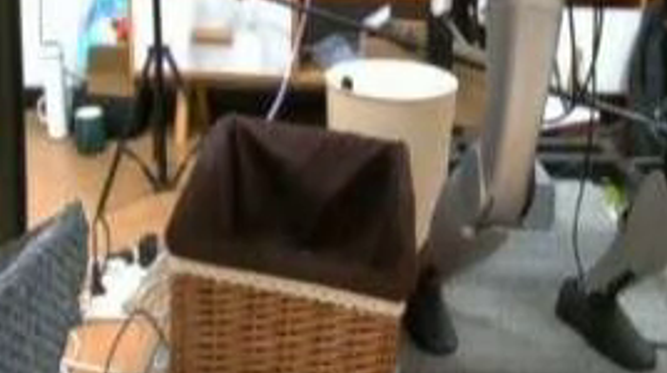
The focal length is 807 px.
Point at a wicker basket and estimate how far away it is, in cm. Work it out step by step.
Location: (297, 277)
Edges: (164, 261), (404, 305)
Span in the image = √((404 − 164)² + (305 − 261)²) = 244 px
Actual span ≈ 30.5 cm
Depth = focal length × actual span ÷ span in the image = 807 × 30.5 ÷ 244 = 100.9 cm
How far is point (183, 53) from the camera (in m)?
2.347
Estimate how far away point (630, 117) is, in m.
2.051
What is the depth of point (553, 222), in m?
1.750
